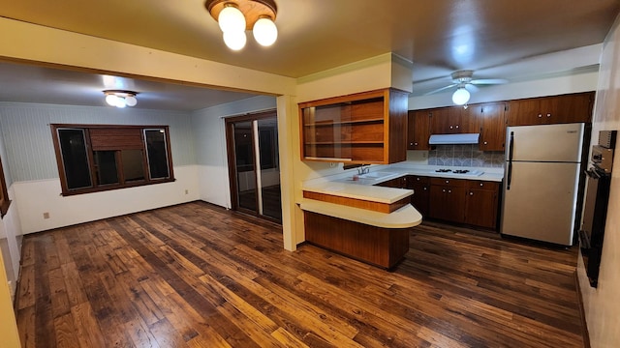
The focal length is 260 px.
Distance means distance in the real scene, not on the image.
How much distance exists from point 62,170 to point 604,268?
724 centimetres

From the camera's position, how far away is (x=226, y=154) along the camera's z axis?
5.58 m

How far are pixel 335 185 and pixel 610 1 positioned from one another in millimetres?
2909

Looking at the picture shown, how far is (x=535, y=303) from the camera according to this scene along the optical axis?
234 centimetres

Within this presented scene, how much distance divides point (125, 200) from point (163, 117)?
2.02m

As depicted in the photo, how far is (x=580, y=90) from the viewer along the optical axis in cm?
345

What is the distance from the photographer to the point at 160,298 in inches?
103

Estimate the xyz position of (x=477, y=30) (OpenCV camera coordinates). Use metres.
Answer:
(1.30, -1.12, 2.00)

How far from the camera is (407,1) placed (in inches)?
60.8

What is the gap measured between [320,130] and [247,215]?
9.36 feet

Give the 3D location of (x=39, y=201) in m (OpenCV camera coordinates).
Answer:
(-4.84, 0.49, 4.59)

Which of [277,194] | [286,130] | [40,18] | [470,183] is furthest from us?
[277,194]

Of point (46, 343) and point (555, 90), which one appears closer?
point (46, 343)

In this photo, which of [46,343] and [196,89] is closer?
[46,343]

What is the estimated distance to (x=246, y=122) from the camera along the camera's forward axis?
507 centimetres

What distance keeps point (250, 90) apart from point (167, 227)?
3.32 m

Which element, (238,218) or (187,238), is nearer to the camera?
(187,238)

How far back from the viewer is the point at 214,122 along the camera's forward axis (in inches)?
227

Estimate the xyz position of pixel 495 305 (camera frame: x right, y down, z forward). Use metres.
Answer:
(1.68, 1.19, 2.32)

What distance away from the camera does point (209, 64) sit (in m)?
2.49

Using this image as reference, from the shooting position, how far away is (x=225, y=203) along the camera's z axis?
19.4ft

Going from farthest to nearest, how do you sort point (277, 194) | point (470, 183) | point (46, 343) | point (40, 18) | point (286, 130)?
point (277, 194)
point (470, 183)
point (286, 130)
point (46, 343)
point (40, 18)

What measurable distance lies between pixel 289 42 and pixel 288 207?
2.13 metres
